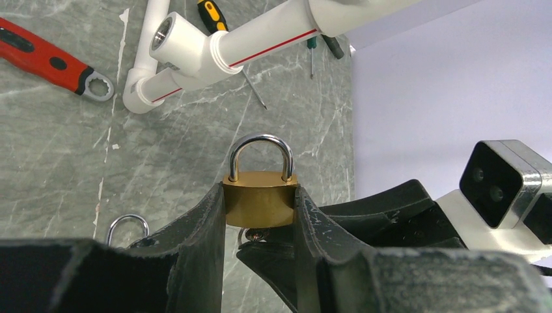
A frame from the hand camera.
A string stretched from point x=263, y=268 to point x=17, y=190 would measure 24.9 centimetres.
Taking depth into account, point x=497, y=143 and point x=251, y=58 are 16.5 centimetres apart.
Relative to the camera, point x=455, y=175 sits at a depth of 64.9 centimetres.
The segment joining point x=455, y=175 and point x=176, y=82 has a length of 65.5 centimetres.
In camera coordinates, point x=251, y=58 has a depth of 19.9 centimetres.
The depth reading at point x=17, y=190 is 25.3 centimetres.
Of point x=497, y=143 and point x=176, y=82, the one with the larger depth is point x=176, y=82.
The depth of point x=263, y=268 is 15.8 centimetres.
